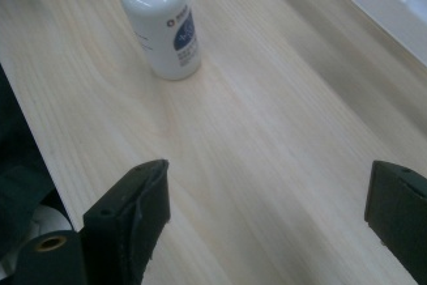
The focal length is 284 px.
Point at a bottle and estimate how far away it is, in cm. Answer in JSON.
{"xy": [168, 39], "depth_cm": 14.0}
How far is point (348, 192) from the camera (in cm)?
14.7
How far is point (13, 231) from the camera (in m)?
0.195
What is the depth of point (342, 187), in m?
0.148
